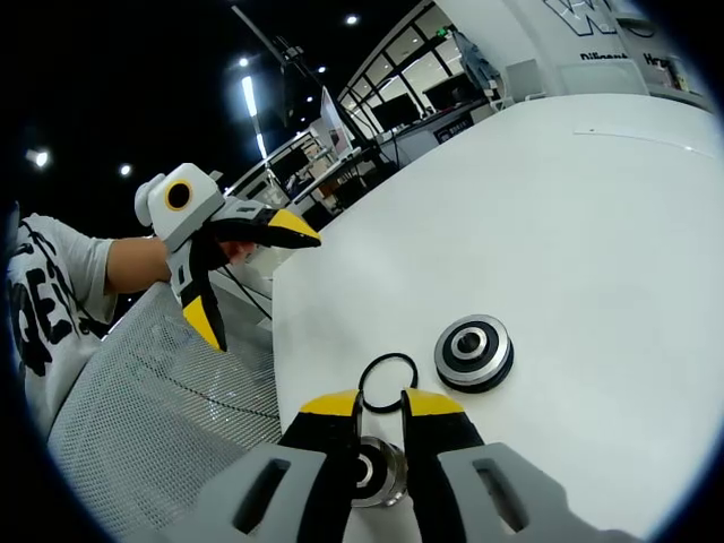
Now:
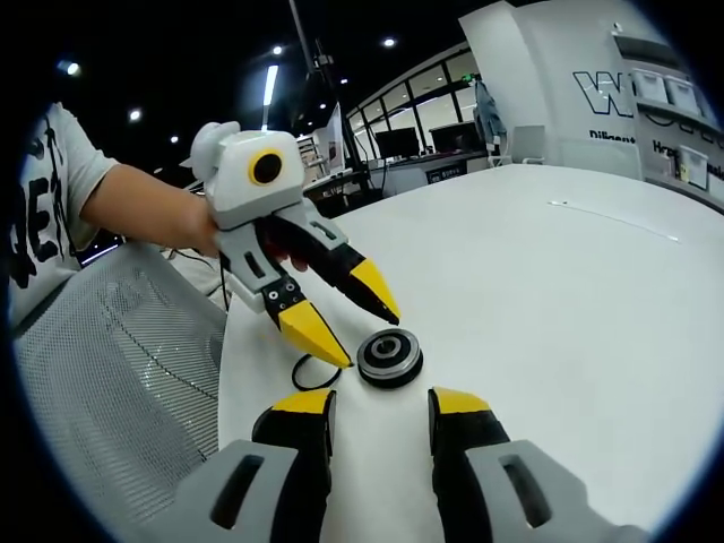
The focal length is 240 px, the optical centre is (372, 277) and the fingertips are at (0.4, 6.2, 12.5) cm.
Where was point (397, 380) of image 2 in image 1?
[489, 382]
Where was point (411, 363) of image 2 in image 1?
[503, 358]
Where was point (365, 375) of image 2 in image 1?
[449, 381]
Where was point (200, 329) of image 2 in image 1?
[249, 356]
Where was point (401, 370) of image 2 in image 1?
[492, 370]
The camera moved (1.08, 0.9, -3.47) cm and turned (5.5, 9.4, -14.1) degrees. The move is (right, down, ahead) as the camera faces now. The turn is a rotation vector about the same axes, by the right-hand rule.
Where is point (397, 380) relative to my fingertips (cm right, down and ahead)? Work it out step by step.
In image 1: (489, 382)
Lens distortion: too large to triangulate
Estimated depth ≈ 13.6 cm
Right of the camera ≈ 1.6 cm
Down from the camera ≈ 6.2 cm
From the fingertips = (right, down, depth) − fingertips = (1.6, 6.2, 13.6) − (0.4, 6.2, 12.5) = (1.2, 0.0, 1.1) cm
Would closing now pinch that exact spot? maybe
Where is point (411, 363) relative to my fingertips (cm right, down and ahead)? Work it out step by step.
In image 1: (503, 358)
Lens distortion: too large to triangulate
Estimated depth ≈ 13.8 cm
Right of the camera ≈ 2.4 cm
Down from the camera ≈ 5.2 cm
From the fingertips = (right, down, depth) − fingertips = (2.4, 5.2, 13.8) − (0.4, 6.2, 12.5) = (2.0, -1.0, 1.3) cm
Would closing now pinch that exact spot? maybe
